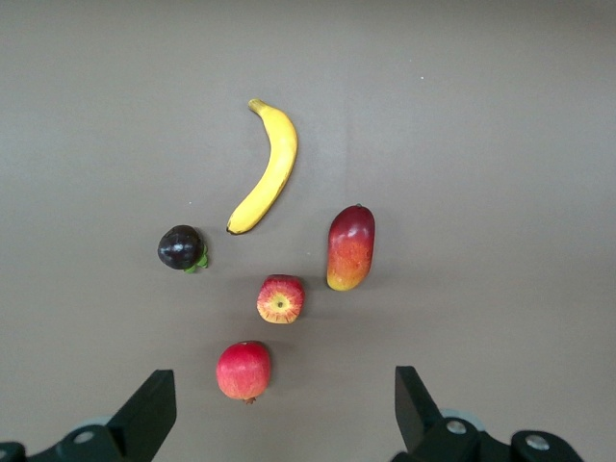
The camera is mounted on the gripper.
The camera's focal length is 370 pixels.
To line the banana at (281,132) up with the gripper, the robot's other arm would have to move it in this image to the right.
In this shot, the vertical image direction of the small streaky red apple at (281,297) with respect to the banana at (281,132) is down.
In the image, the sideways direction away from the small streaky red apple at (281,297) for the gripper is right.
